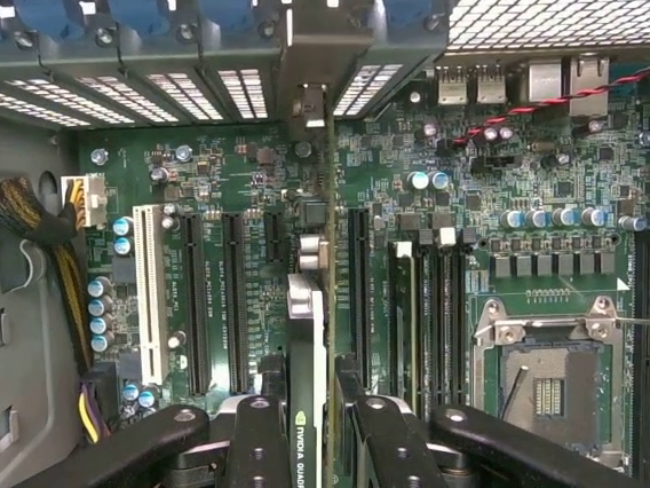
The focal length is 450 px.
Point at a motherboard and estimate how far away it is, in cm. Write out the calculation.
Position in the image: (485, 282)
Opposite edges: (87, 264), (635, 279)
Size in the image = √((635 - 87)² + (279 - 264)²) = 548 px
Actual size ≈ 27.6 cm
Distance = focal length · actual size / size in the image = 450 · 27.6 / 548 = 22.7 cm
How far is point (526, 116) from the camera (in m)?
0.218
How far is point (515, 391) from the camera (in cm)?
18.1
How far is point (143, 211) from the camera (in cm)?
21.2
